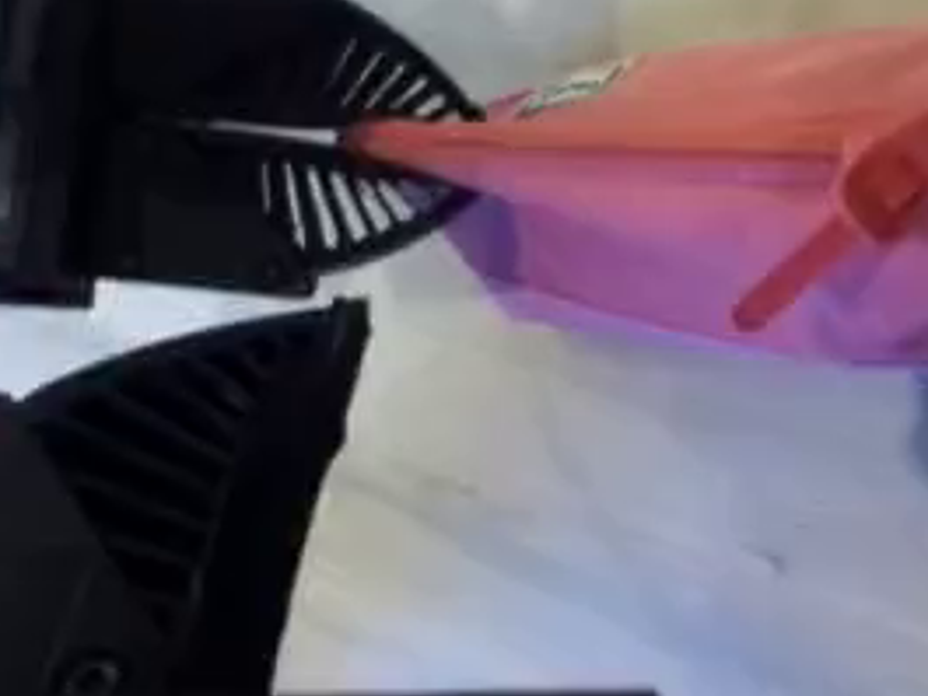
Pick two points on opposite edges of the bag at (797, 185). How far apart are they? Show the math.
Actual size ≈ 7.6 cm
Endpoints: (784, 41), (813, 355)
Apparent size = √((813 - 784)² + (355 - 41)²) = 315 px
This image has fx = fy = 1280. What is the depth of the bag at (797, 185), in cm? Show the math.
Distance = focal length × actual size / apparent size = 1280 × 7.6 / 315 = 30.9 cm
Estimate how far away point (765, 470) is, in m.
0.374
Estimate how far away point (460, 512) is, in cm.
44.1
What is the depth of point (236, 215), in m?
0.326
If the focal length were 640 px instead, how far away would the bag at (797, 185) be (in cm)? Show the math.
Distance = focal length × actual size / apparent size = 640 × 7.6 / 315 = 15.4 cm
